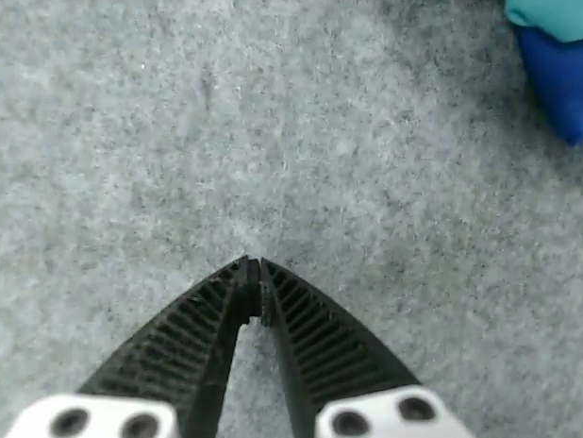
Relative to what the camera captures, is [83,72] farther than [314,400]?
Yes

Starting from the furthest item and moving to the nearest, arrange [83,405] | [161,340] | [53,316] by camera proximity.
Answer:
[53,316], [161,340], [83,405]

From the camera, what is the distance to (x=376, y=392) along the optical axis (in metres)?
0.084

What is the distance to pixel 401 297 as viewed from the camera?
13.8cm

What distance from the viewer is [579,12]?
0.372ft

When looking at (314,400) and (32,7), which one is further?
(32,7)

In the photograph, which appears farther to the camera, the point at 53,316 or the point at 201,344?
the point at 53,316

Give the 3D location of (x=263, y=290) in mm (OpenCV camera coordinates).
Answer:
(-8, 20, 123)

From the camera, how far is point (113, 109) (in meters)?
0.135

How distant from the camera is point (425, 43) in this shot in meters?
0.142

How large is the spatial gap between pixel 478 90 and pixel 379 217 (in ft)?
0.177

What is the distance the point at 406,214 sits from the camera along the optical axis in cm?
13.9

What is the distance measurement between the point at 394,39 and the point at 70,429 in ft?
0.450

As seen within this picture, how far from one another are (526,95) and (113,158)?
135mm

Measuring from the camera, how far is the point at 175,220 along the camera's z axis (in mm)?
134

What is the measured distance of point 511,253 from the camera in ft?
0.458

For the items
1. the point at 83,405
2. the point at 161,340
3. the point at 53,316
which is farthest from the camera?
the point at 53,316

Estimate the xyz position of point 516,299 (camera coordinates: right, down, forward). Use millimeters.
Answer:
(72, 26, 139)

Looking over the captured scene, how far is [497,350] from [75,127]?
150 mm

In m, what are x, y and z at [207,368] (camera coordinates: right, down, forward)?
(-0.018, 0.031, 0.090)

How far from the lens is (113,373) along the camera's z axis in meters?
0.087

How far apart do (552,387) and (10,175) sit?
183 millimetres

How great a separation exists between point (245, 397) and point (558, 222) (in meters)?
0.115
